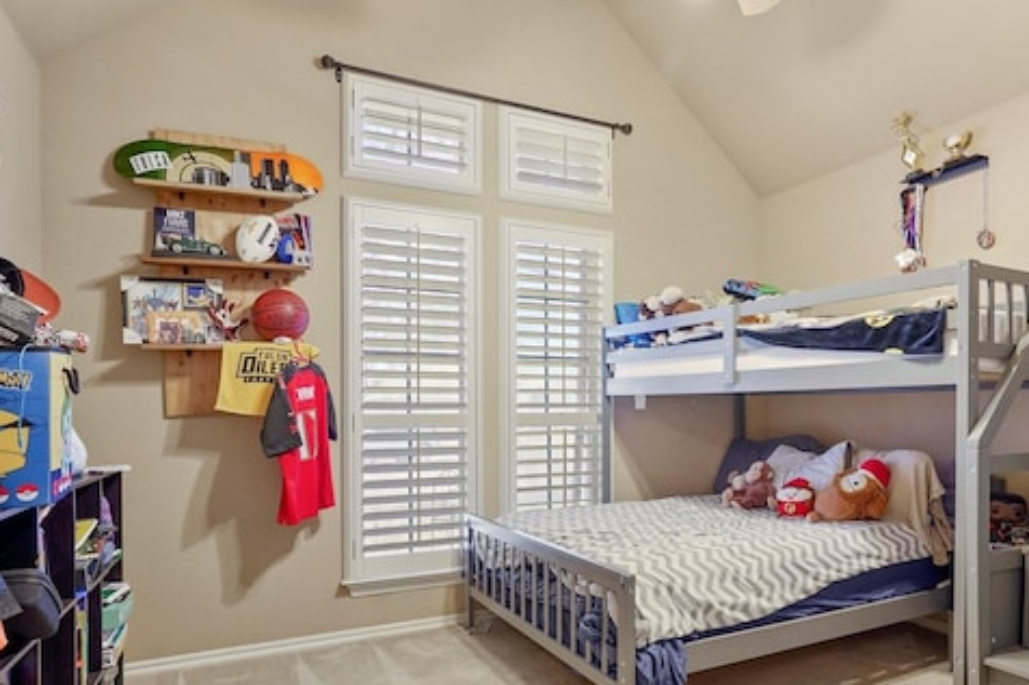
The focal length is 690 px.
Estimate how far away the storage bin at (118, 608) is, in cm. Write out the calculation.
Endpoints: (112, 583), (112, 634)
True size ≈ 18.1 cm
Size in the image = 634 − 583 = 51 px
Distance from the camera = focal length × true size ÷ size in the image = 690 × 18.1 ÷ 51 = 244.9 cm
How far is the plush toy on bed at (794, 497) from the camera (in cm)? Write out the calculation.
Endpoints: (774, 497), (815, 497)
True size ≈ 20.6 cm
Size in the image = 815 − 774 = 41 px
Distance from the camera = focal length × true size ÷ size in the image = 690 × 20.6 ÷ 41 = 346.7 cm
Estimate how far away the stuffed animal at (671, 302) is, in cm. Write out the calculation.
Endpoints: (640, 315), (703, 304)
True size ≈ 35.7 cm
Size in the image = √((703 − 640)² + (315 − 304)²) = 64 px
Distance from the camera = focal length × true size ÷ size in the image = 690 × 35.7 ÷ 64 = 384.9 cm
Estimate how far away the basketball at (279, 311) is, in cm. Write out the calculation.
Endpoints: (248, 314), (310, 314)
True size ≈ 28.8 cm
Size in the image = 310 − 248 = 62 px
Distance from the camera = focal length × true size ÷ size in the image = 690 × 28.8 ÷ 62 = 320.5 cm
